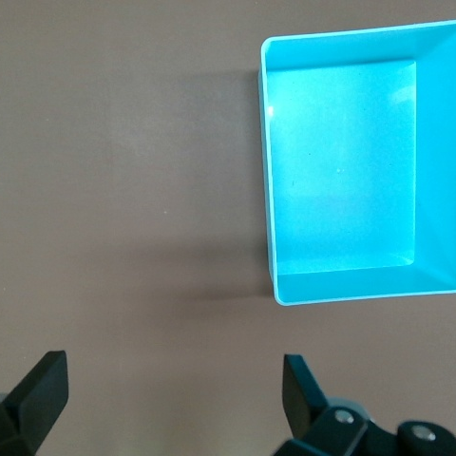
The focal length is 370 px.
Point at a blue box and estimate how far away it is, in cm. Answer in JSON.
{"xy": [366, 109], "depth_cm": 52.2}
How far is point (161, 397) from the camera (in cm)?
59.6
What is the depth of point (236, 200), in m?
0.545
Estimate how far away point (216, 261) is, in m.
0.559
